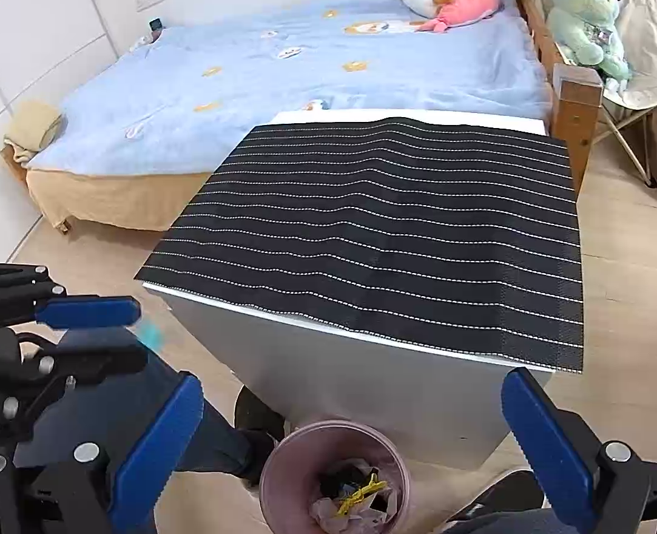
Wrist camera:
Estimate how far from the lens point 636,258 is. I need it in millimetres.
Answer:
748 millimetres
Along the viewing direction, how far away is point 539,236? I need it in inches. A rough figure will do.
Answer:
11 inches
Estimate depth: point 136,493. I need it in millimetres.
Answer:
64 millimetres
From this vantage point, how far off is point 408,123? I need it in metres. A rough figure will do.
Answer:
0.43 metres
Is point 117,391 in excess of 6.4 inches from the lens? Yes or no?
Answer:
yes
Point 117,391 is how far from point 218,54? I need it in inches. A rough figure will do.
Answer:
52 inches
